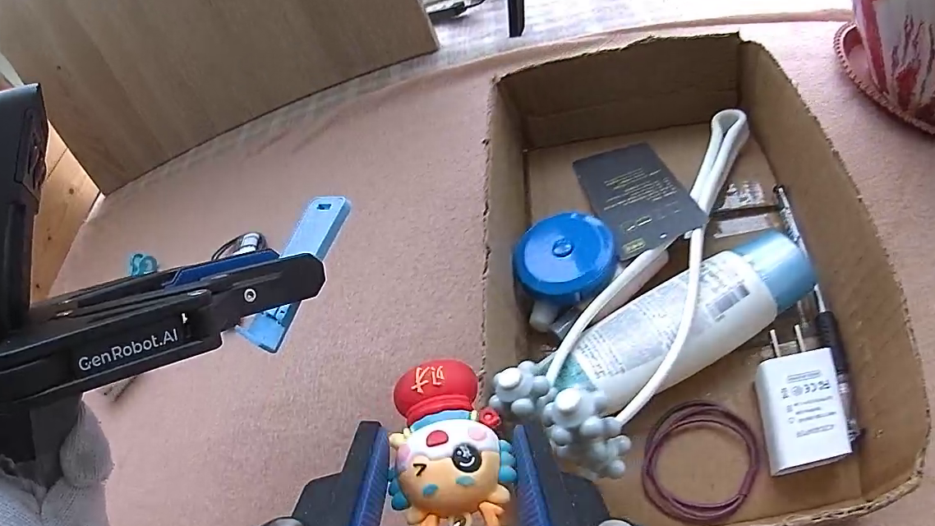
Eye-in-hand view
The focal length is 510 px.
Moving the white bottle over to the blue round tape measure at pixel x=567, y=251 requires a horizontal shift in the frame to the left.
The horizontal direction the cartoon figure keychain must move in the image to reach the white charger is right.
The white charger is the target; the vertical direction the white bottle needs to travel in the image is down.
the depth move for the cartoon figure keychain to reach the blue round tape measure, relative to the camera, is farther
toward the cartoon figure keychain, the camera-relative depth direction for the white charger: closer
